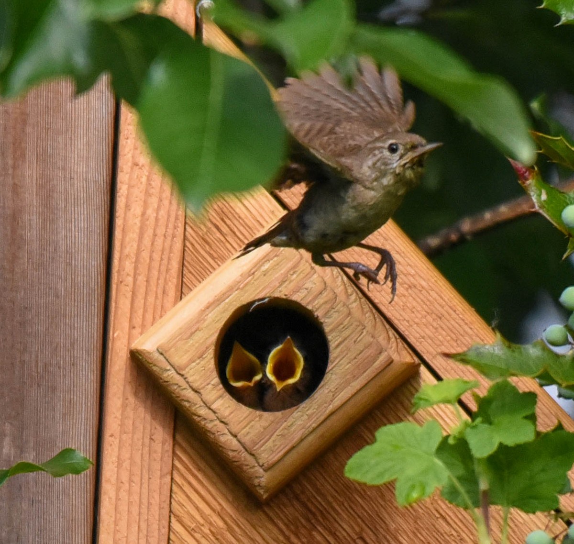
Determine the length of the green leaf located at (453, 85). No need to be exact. 8cm.
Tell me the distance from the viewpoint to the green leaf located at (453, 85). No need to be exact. 51cm.
